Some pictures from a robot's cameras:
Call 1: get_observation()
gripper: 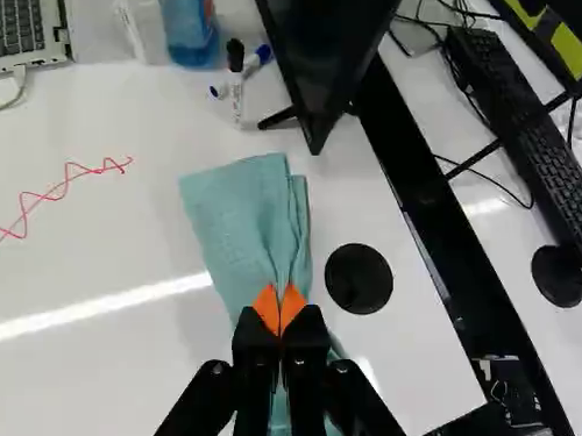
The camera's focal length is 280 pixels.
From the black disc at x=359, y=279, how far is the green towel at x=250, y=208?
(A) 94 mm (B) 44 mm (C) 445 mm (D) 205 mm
(D) 205 mm
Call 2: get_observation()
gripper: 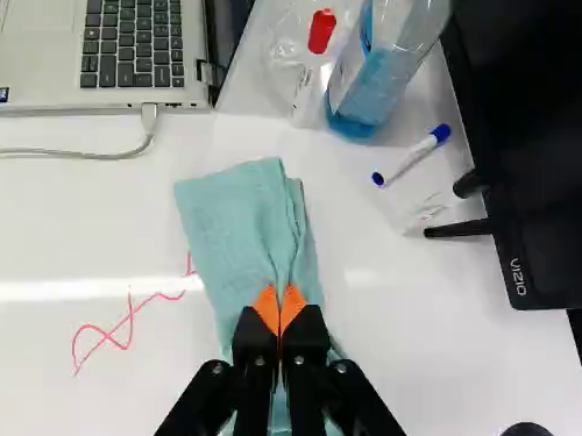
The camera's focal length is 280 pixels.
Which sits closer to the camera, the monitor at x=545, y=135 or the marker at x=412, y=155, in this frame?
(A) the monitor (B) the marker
(A) the monitor
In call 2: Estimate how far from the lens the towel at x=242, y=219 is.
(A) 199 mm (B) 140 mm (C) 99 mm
(A) 199 mm
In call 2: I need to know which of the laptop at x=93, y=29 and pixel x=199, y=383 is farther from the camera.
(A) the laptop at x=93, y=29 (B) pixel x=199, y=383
(A) the laptop at x=93, y=29
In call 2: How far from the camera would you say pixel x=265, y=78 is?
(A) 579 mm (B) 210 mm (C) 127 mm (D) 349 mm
(D) 349 mm
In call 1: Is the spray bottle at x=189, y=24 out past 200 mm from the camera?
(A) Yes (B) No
(A) Yes
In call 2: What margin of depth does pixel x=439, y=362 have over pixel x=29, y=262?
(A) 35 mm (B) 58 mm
(A) 35 mm
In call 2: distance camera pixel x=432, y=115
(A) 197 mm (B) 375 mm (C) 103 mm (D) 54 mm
(B) 375 mm
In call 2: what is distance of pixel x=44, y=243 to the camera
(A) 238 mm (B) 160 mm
(A) 238 mm
